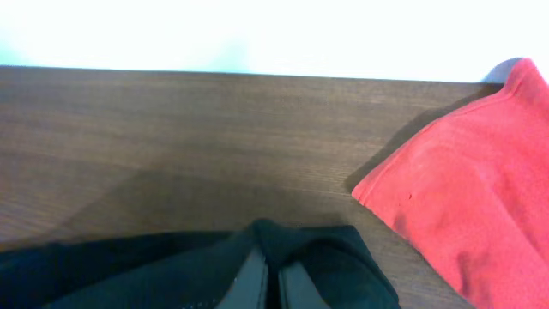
By my estimate, pixel column 412, row 167 is 24.2cm from the camera.
The camera sees pixel column 87, row 111 at a depth of 39.4cm.
The depth of pixel column 76, row 229 is 31.4cm.
By my estimate, pixel column 514, row 175 is 23.3cm from the camera.
Pixel column 27, row 76 has a depth from the camera of 45.9cm.
The distance from pixel column 27, row 76 to pixel column 76, row 229 is 31.8cm.
